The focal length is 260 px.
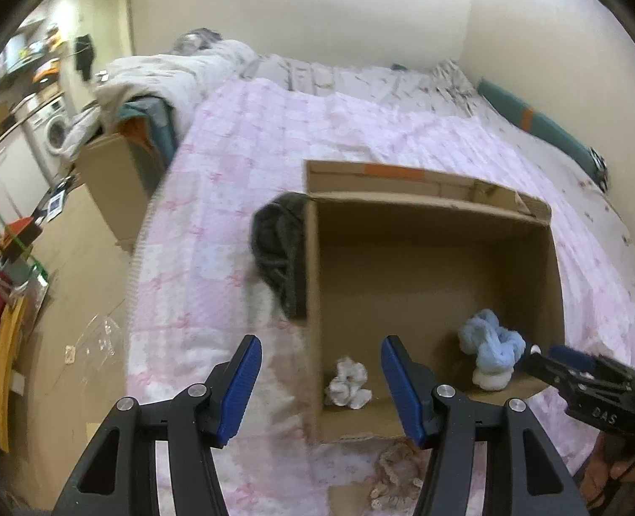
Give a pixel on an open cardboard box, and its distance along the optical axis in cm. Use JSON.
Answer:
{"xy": [311, 280], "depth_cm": 18.0}

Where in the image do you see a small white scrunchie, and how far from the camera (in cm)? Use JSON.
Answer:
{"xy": [348, 384], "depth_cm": 22.1}

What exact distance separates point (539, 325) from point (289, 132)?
0.64 meters

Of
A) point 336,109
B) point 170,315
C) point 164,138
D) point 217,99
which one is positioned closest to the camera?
point 170,315

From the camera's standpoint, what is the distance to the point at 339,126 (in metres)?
0.61

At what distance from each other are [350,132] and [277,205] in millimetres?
381

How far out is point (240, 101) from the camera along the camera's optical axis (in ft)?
1.88

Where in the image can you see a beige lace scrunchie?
(397, 473)

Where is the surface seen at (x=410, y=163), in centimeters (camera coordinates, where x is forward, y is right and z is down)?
(51.7, 20.3, -21.0)

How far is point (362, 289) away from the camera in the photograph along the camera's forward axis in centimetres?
28.2

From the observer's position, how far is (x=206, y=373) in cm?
23.2

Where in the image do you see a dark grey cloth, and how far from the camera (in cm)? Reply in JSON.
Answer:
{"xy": [278, 254], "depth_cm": 31.4}

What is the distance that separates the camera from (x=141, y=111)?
305 millimetres

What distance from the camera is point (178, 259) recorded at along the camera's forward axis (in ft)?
1.02

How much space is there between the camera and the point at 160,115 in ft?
1.12

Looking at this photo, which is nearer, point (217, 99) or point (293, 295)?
point (293, 295)

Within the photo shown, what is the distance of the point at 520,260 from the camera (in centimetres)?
26.6

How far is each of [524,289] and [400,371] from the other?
0.29 metres

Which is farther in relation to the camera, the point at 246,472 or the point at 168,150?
the point at 168,150

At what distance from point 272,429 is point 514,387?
0.26m

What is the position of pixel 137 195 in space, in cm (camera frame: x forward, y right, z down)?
(64.2, -55.3, -20.1)
